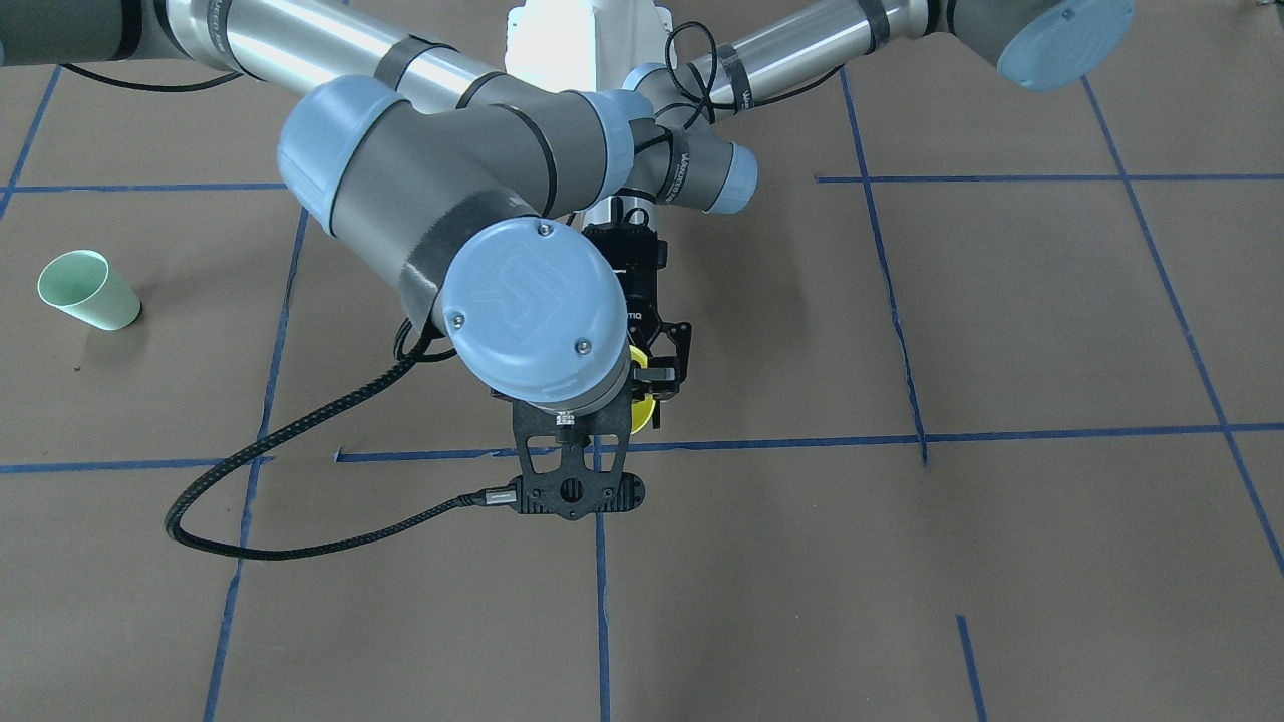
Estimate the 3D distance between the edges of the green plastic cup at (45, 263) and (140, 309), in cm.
10.5
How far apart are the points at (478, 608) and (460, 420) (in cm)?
22.1
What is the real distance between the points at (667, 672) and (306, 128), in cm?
62.4
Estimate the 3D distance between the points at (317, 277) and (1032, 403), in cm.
94.3
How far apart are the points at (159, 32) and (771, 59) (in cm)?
58.3
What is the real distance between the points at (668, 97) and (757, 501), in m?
0.475
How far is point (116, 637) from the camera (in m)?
0.731
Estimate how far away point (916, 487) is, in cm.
83.6
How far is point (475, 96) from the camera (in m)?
0.431
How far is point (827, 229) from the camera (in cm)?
97.9
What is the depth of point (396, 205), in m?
0.315
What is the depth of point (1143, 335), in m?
0.930
